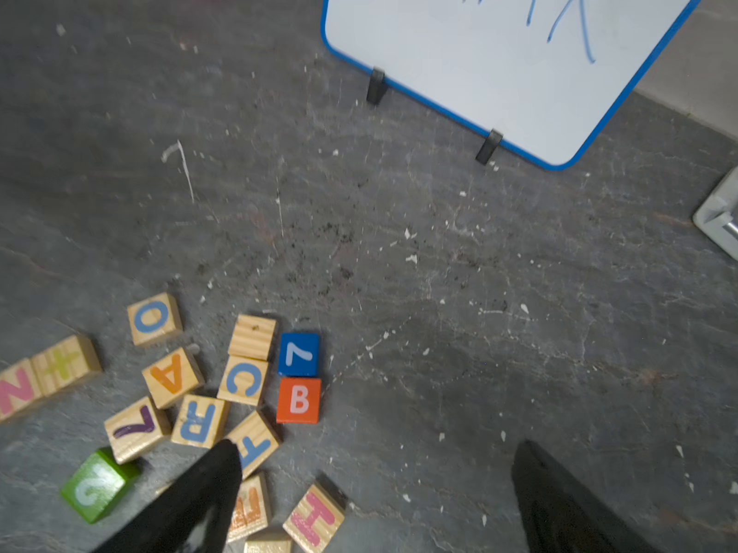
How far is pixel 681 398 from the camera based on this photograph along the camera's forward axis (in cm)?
26.1

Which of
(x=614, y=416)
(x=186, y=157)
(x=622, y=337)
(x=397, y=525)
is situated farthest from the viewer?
(x=186, y=157)

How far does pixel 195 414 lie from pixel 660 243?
456 mm

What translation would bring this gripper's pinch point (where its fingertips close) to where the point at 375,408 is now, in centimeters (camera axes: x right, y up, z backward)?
(0.0, -4.7, -15.0)

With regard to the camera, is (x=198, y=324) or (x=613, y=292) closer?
(x=198, y=324)

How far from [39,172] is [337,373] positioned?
326mm

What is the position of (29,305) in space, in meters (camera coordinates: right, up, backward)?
(-0.269, -0.022, -0.259)

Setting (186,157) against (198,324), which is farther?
(186,157)

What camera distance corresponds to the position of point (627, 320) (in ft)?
0.93

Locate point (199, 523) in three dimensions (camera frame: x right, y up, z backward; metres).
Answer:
(-0.041, -0.056, -0.076)

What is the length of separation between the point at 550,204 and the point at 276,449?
1.091 feet

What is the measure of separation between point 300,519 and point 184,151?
318 mm

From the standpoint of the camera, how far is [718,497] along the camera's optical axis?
0.776ft

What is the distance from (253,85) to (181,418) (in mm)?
316

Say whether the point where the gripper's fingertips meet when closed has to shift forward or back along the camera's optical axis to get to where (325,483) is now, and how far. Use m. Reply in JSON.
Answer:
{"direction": "forward", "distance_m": 0.132}

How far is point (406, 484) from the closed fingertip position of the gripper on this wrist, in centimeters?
16.5

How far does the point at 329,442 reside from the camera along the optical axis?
0.24m

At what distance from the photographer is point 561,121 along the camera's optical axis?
285 millimetres

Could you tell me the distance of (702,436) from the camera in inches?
9.89

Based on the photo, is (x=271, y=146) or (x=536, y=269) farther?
(x=271, y=146)

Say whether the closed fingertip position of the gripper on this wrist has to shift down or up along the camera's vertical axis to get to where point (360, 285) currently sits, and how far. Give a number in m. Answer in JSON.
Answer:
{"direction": "up", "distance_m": 0.043}

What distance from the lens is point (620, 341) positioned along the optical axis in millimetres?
275

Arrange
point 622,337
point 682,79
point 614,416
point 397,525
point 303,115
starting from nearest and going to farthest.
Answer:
point 397,525 < point 614,416 < point 622,337 < point 303,115 < point 682,79

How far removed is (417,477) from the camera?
0.758ft

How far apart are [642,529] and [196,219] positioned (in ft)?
1.43

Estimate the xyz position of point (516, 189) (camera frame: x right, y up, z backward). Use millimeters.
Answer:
(158, 86, -323)

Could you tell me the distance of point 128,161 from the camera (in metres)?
0.31
